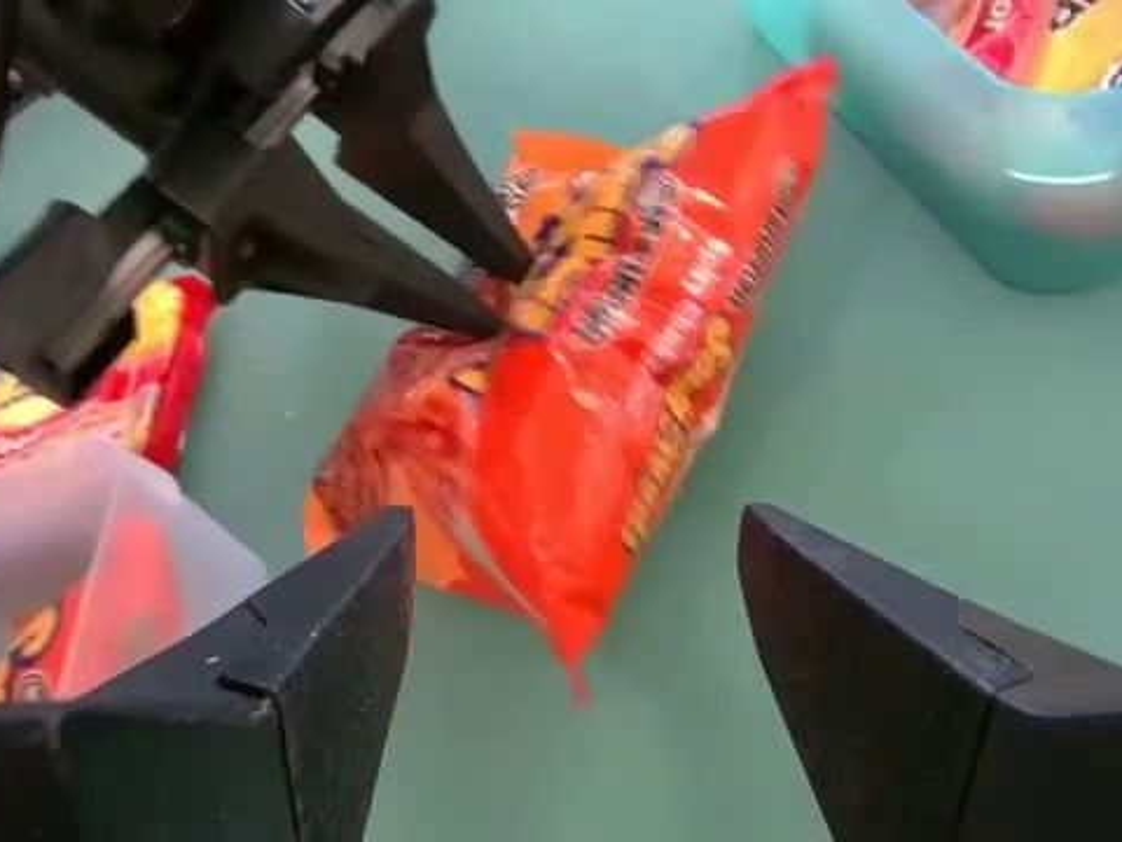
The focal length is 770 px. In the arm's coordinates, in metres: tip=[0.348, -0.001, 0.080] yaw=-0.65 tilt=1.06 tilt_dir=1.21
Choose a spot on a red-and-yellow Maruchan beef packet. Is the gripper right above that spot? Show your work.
Red-and-yellow Maruchan beef packet: at (5, 424)
Going straight down, the gripper lands at: (741, 705)
Offset right in the image ≈ -0.269 m
Offset up in the image ≈ 0.134 m
Image right, in the arm's axes = (cos(yaw), sin(yaw)) = (cos(-0.65), sin(-0.65)) = (0.796, -0.605)
Image up, in the arm's axes = (-sin(yaw), cos(yaw)) = (0.605, 0.796)
Move = offset right × image right + offset up × image up = -0.269 × (0.796, -0.605) + 0.134 × (0.605, 0.796) = (-0.133, 0.269) m
New position = tip + move = (0.348, -0.001) + (-0.133, 0.269) = (0.215, 0.268) m
Distance to move = √((-0.133)² + 0.269²) = 0.300 m
Lined up (within 0.02 m)? 0.300 ≥ 0.02, so no
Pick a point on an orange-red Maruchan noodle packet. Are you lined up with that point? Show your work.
Orange-red Maruchan noodle packet: at (531, 431)
Going straight down, the gripper lands at: (741, 705)
Offset right in the image ≈ -0.032 m
Offset up in the image ≈ 0.060 m
Image right, in the arm's axes = (cos(yaw), sin(yaw)) = (cos(-0.65), sin(-0.65)) = (0.796, -0.605)
Image up, in the arm's axes = (-sin(yaw), cos(yaw)) = (0.605, 0.796)
Move = offset right × image right + offset up × image up = -0.032 × (0.796, -0.605) + 0.060 × (0.605, 0.796) = (0.011, 0.067) m
New position = tip + move = (0.348, -0.001) + (0.011, 0.067) = (0.359, 0.066) m
Distance to move = √(0.011² + 0.067²) = 0.068 m
Lined up (within 0.02 m)? 0.068 ≥ 0.02, so no
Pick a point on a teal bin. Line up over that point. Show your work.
Teal bin: at (1076, 183)
Going straight down, the gripper lands at: (741, 705)
Offset right in the image ≈ 0.090 m
Offset up in the image ≈ 0.076 m
Image right, in the arm's axes = (cos(yaw), sin(yaw)) = (cos(-0.65), sin(-0.65)) = (0.796, -0.605)
Image up, in the arm's axes = (-sin(yaw), cos(yaw)) = (0.605, 0.796)
Move = offset right × image right + offset up × image up = 0.090 × (0.796, -0.605) + 0.076 × (0.605, 0.796) = (0.118, 0.006) m
New position = tip + move = (0.348, -0.001) + (0.118, 0.006) = (0.466, 0.005) m
Distance to move = √(0.118² + 0.006²) = 0.118 m
Lined up before the move (within 0.02 m)? 0.118 ≥ 0.02, so no
